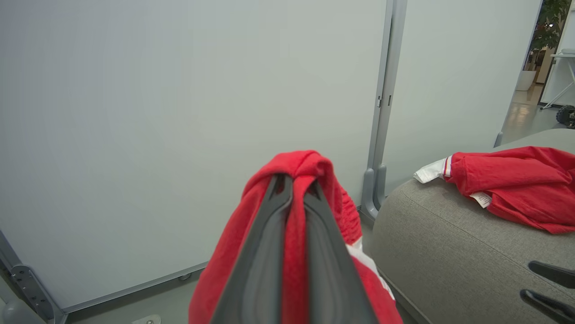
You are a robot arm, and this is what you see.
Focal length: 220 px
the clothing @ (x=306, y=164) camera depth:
90 mm.
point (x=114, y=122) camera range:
415 mm.
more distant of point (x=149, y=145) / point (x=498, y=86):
Point (x=498, y=86).
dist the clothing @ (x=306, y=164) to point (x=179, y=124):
454 mm.
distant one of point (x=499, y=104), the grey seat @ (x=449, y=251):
Point (x=499, y=104).
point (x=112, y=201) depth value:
462 mm.
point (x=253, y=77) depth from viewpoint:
505 mm.
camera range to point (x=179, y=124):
470 mm.
